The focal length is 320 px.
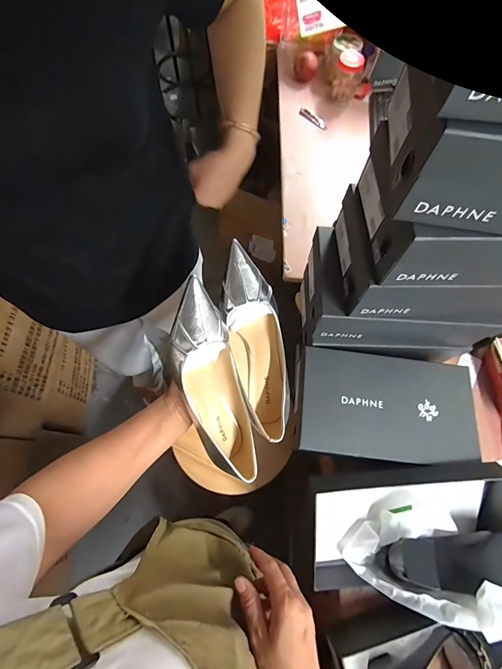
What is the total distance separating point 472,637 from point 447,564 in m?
0.108

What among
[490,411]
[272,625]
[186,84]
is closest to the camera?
[272,625]

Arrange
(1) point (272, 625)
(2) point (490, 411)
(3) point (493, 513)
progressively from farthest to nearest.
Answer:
(2) point (490, 411) → (3) point (493, 513) → (1) point (272, 625)

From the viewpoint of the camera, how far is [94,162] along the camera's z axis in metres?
0.393

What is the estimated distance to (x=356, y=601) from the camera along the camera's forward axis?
1.709 feet

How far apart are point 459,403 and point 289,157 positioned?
28.78 inches

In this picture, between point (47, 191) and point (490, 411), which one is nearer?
point (47, 191)

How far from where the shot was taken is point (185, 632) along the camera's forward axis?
236 mm

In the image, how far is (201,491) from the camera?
1111mm

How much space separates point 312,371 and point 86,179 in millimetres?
440

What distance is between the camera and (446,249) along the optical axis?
0.342 meters

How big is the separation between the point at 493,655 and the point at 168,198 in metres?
0.808

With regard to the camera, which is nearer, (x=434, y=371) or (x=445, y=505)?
(x=445, y=505)

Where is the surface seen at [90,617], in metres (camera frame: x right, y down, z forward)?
(-0.098, 0.172, 0.194)

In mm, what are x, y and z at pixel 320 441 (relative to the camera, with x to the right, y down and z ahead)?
(114, 174, 522)

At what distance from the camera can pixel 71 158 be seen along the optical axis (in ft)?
1.238

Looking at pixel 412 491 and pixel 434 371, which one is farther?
pixel 434 371

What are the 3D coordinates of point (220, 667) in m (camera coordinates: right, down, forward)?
(-0.022, 0.240, 0.230)

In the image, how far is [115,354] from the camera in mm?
803

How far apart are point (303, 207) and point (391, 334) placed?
0.424 meters

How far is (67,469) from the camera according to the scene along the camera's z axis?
0.350m

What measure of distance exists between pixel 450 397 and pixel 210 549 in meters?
0.457

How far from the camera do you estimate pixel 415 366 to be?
1.919 ft
